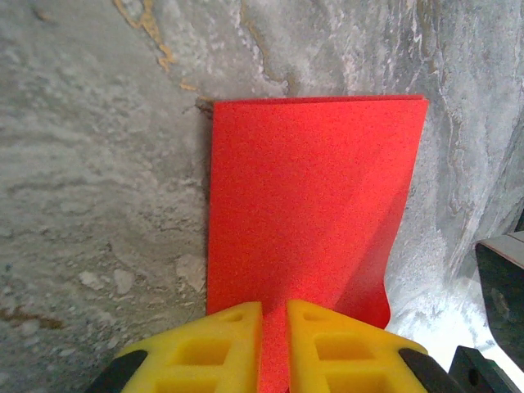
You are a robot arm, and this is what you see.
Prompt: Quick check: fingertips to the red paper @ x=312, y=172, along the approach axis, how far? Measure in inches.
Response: 0.5 inches

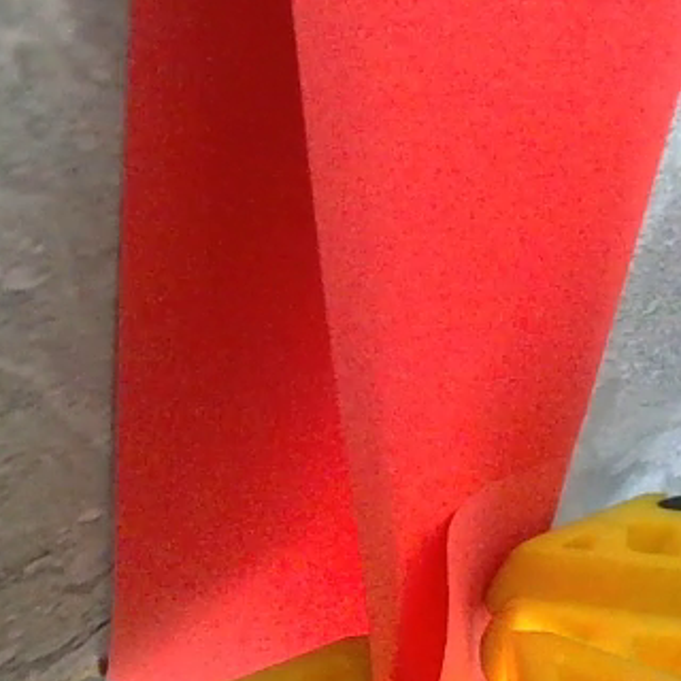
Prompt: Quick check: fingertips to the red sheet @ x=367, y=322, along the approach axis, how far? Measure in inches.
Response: 1.0 inches

